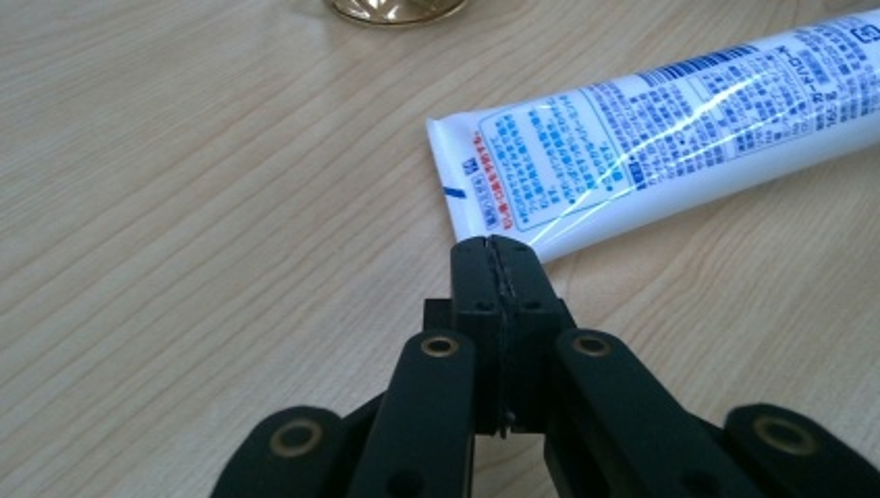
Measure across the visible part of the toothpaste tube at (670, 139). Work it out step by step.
True size ≈ 4.0 cm
Edges: (653, 71), (687, 206)
Apparent size = √((687 - 653)² + (206 - 71)²) = 139 px
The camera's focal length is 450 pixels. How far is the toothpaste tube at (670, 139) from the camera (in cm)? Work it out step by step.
Depth = focal length · true size / apparent size = 450 · 4.0 / 139 = 12.9 cm
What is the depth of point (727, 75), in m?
0.123
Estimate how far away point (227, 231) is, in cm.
14.1
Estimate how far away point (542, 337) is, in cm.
7.6
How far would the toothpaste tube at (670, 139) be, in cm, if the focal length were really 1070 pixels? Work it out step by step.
Depth = focal length · true size / apparent size = 1070 · 4.0 / 139 = 30.8 cm
